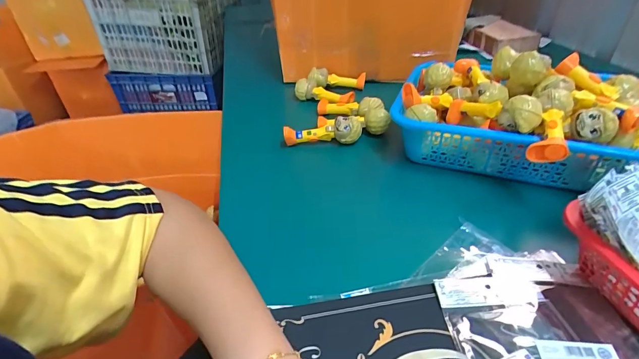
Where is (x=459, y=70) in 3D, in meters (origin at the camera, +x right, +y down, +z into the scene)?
(0.231, -0.180, 0.577)

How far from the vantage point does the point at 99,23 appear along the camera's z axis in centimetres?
210.7

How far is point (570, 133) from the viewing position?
417 millimetres

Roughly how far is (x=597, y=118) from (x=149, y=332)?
26.04 inches

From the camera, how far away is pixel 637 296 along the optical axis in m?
0.29

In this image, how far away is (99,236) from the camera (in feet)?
0.85

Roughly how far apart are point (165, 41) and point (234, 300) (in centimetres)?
188.7

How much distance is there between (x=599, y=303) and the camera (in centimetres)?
33.2

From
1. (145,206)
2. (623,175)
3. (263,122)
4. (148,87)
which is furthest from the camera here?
(148,87)

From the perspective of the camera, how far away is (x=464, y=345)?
0.30m

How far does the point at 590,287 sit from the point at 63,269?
45.2 cm

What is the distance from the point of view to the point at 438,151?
50.1 cm

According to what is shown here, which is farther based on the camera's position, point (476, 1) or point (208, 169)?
point (476, 1)

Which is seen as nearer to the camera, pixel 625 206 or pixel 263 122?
pixel 625 206

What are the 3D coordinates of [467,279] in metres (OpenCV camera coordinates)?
(0.150, 0.101, 0.354)

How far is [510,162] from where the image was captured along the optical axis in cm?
46.4

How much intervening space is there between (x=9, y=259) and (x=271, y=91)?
1167 mm

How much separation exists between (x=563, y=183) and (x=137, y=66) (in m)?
2.01

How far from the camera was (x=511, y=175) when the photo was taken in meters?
0.48

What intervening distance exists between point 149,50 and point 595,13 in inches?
74.29

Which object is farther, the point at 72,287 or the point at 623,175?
the point at 623,175

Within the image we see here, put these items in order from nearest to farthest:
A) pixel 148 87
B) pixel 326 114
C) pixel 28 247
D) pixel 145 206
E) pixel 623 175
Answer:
pixel 28 247 → pixel 145 206 → pixel 623 175 → pixel 326 114 → pixel 148 87

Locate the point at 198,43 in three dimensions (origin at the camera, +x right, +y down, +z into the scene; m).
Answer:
(-0.615, -0.692, 1.767)
